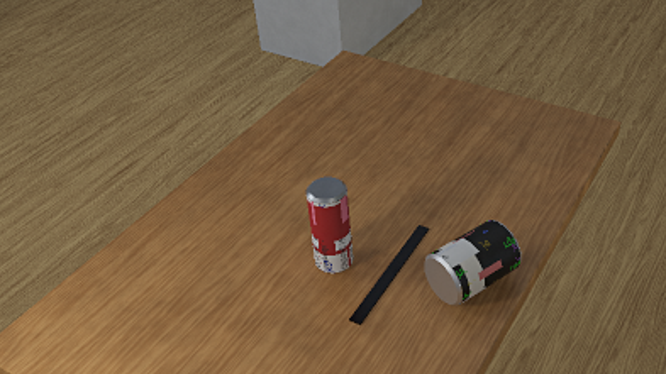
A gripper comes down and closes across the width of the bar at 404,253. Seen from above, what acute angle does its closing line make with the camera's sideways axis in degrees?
36°.
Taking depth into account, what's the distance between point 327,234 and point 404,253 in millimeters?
129mm.
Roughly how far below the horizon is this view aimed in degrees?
39°.
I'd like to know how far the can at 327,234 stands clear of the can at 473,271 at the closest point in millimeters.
106mm.
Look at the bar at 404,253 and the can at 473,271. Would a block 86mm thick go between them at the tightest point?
No.
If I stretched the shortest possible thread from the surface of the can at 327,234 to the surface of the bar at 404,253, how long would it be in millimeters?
47mm.
